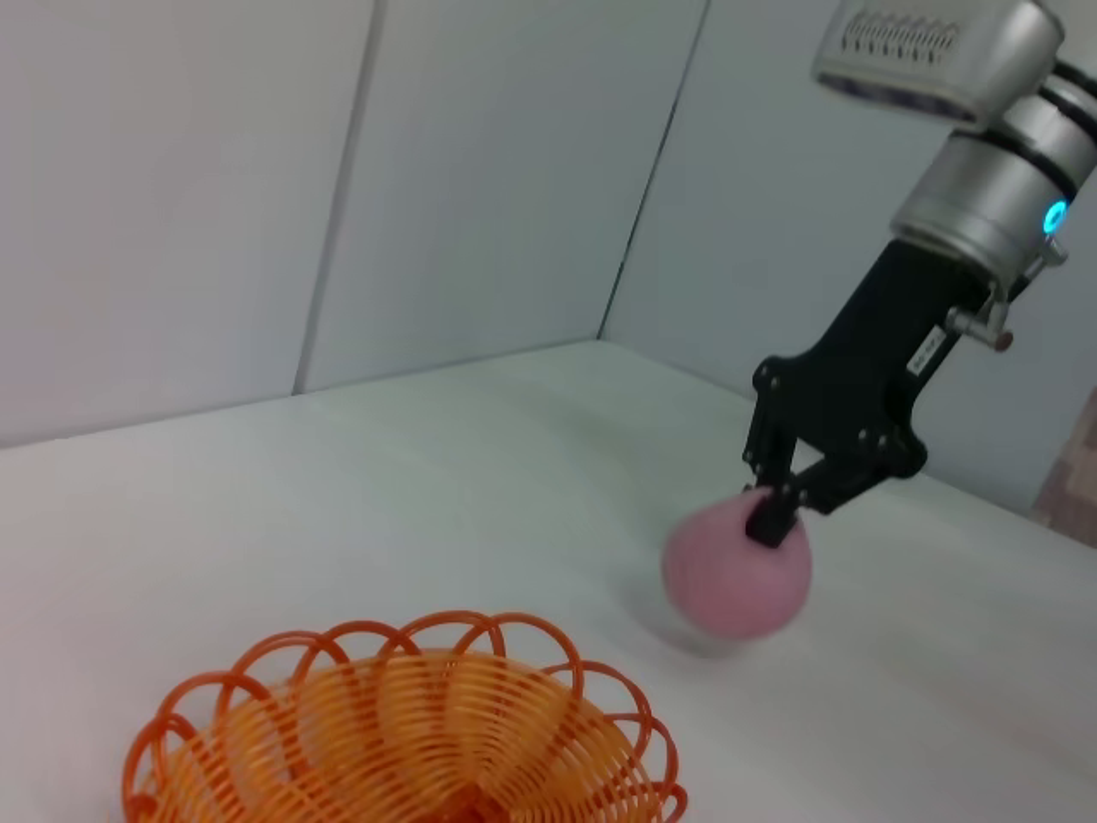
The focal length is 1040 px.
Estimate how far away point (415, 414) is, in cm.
65.3
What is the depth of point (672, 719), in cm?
42.5
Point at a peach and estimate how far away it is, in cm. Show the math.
Position in the image: (727, 575)
Edges: (666, 596), (810, 543)
Size in the image = √((810 - 666)² + (596 - 543)²) = 153 px
True size ≈ 6.7 cm
Distance from the camera = focal length · true size / size in the image = 1040 · 6.7 / 153 = 45.5 cm
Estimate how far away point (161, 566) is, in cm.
42.3
